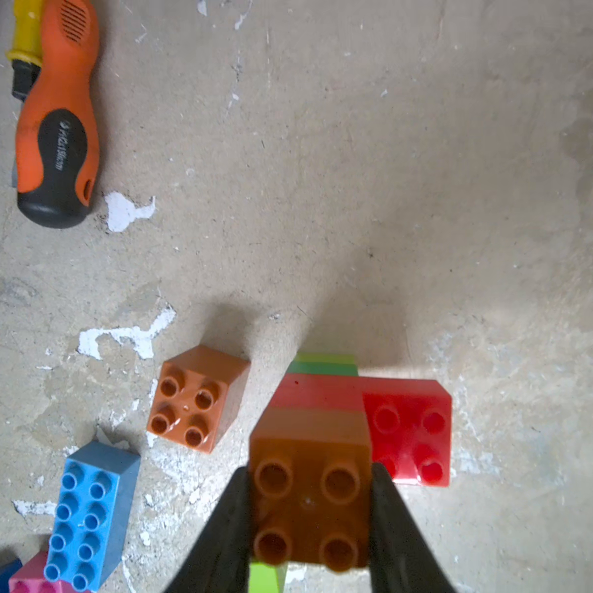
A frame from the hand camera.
0.03 meters forward along the gripper axis — would that still leave it short of the orange end brick at (203, 377)?
yes
Could you work out how far sideways the hand has to go to line up with the orange end brick at (203, 377)? No need to be exact. Reply in plain English.
From here, 0.05 meters left.
